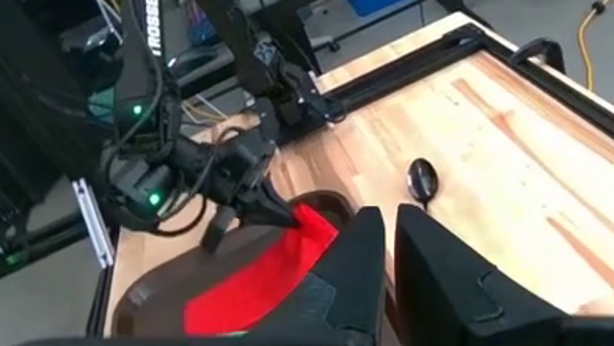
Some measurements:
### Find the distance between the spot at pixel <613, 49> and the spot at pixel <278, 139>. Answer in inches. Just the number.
76.3

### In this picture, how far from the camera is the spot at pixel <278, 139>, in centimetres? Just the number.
90.7

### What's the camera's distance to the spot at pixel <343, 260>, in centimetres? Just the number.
7.8

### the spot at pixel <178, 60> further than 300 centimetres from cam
no

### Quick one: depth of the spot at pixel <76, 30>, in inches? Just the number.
141.9

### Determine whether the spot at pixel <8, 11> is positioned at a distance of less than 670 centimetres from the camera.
yes

